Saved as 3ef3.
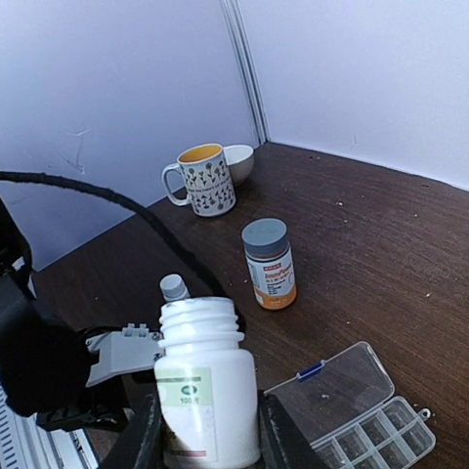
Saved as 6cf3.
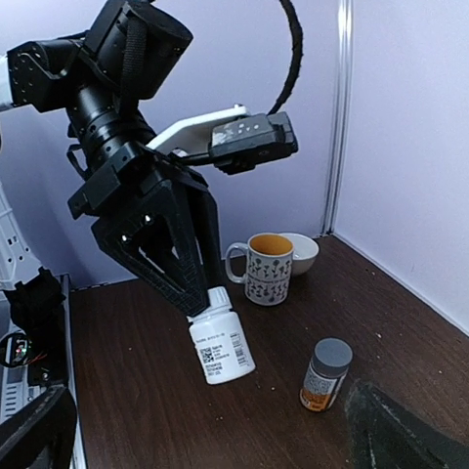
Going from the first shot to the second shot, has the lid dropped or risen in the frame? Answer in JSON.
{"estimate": "dropped"}
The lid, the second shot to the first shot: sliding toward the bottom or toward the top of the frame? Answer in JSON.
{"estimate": "toward the top"}
